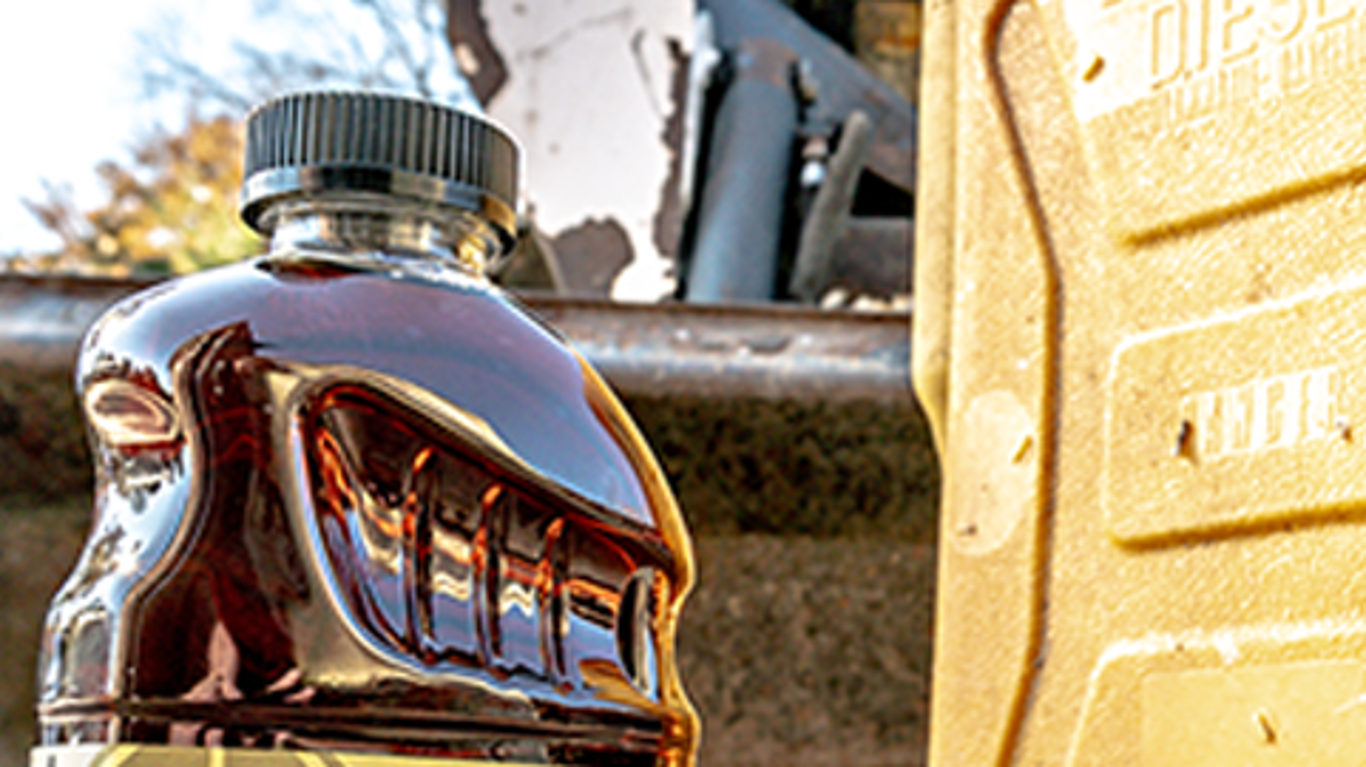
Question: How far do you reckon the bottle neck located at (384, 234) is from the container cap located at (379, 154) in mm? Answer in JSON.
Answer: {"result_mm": 21}

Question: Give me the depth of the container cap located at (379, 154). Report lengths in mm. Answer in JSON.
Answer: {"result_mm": 430}

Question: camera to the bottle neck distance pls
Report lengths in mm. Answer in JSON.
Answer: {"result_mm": 448}

